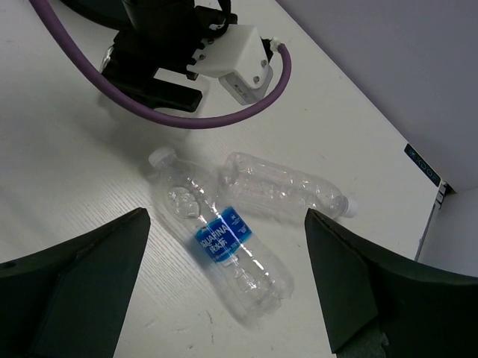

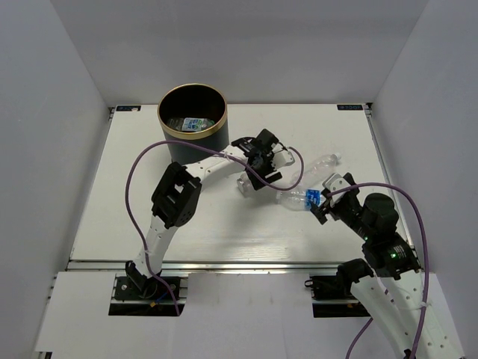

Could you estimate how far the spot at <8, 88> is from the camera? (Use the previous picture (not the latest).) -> 33.8 cm
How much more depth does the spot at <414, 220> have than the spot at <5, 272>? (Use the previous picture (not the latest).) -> 48.8 cm
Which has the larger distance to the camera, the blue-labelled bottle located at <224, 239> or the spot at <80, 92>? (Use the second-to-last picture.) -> The spot at <80, 92>
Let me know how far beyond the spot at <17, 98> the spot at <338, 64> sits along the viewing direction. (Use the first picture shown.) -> 30.3 cm
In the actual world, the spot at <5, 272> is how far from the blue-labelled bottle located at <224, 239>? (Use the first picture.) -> 25.9 cm
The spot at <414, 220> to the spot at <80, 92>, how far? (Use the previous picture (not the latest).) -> 59.9 cm
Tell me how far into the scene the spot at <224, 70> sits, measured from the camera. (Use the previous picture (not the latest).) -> 24.8 cm
